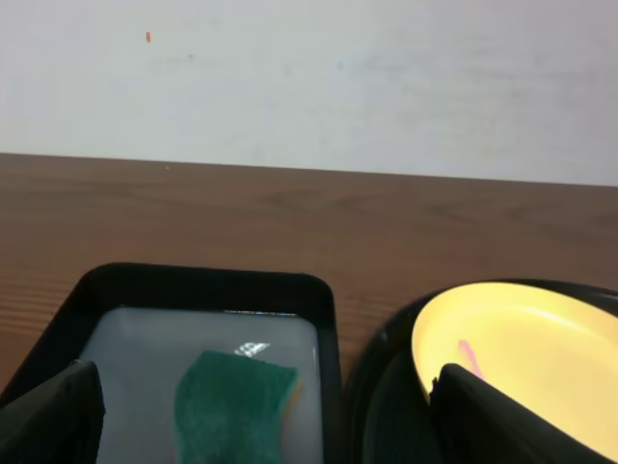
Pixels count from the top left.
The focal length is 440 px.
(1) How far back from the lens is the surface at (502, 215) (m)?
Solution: 0.528 m
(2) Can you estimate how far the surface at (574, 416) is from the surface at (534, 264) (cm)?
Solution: 18.3 cm
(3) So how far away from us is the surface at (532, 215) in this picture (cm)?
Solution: 53.3 cm
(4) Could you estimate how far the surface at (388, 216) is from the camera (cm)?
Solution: 50.5 cm
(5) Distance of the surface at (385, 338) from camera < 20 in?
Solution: yes
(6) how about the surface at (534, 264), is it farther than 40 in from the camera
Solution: no
